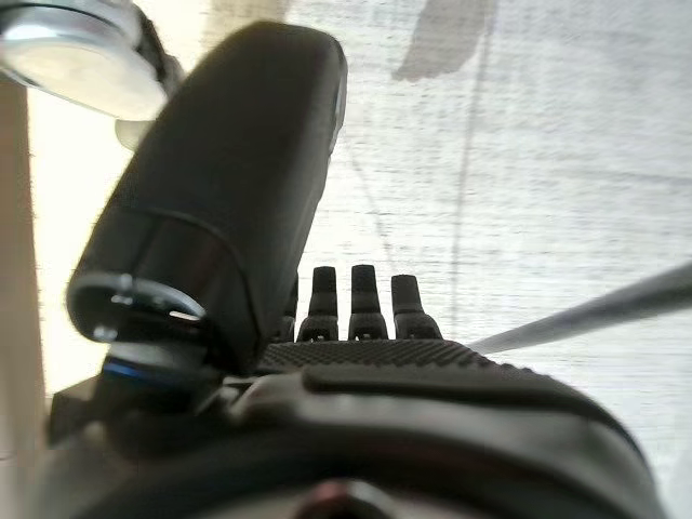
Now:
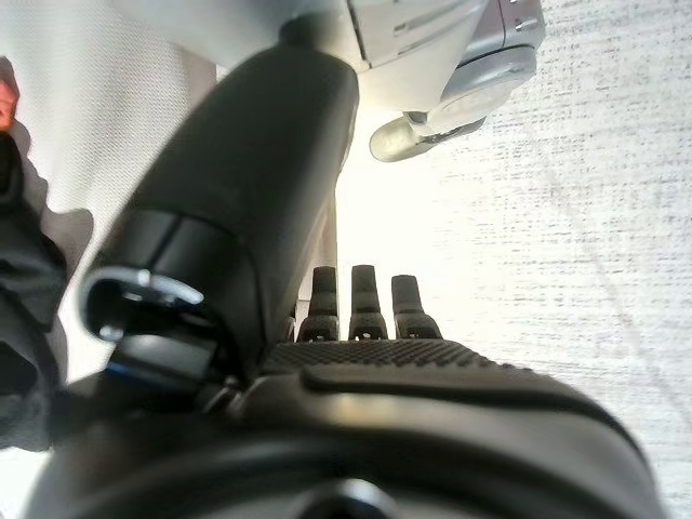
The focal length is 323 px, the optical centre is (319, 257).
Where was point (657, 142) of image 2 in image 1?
[377, 179]
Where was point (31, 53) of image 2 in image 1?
out of view
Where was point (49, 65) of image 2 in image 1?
out of view
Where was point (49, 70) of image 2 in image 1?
out of view
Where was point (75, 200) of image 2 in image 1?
out of view
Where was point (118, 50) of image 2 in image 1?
out of view
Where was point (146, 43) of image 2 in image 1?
out of view
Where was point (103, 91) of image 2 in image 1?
out of view
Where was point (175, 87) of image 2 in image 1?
out of view
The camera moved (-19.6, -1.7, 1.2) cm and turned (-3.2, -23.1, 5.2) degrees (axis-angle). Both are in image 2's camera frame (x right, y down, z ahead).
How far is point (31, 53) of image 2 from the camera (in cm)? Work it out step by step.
Match in image 1: out of view, so can't triangulate
Depth by eye ≈ 31.2 cm
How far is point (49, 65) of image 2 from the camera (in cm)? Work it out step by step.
Match in image 1: out of view, so can't triangulate
Depth by eye ≈ 31.6 cm
